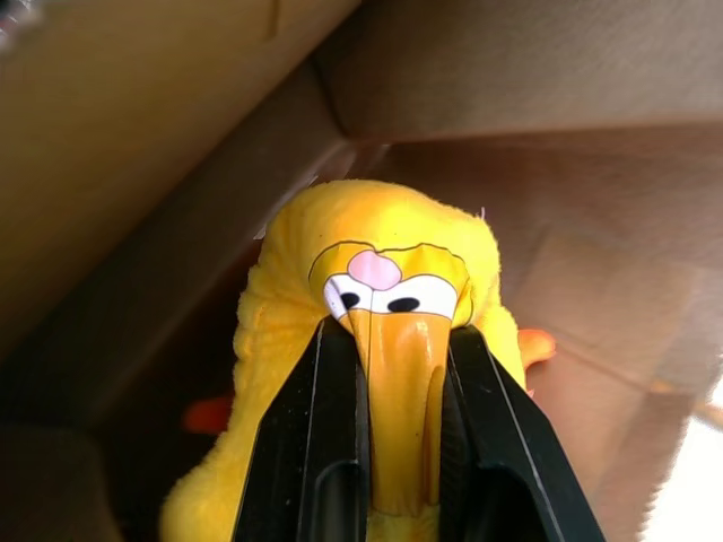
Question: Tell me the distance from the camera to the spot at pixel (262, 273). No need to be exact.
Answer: Approx. 0.12 meters.

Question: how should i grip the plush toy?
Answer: gently but firmly, since it's soft

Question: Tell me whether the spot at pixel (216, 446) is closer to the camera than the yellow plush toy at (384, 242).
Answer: No.

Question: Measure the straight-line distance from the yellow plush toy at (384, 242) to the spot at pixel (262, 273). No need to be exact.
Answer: Approx. 0.05 meters.

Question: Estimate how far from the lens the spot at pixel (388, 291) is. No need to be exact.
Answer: Approx. 0.08 meters.

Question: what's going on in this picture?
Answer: a black gripper is holding a yellow plush toy with a cartoon face, with brown cardboard around it.

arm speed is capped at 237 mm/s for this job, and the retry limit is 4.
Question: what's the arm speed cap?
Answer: 237 mm/s

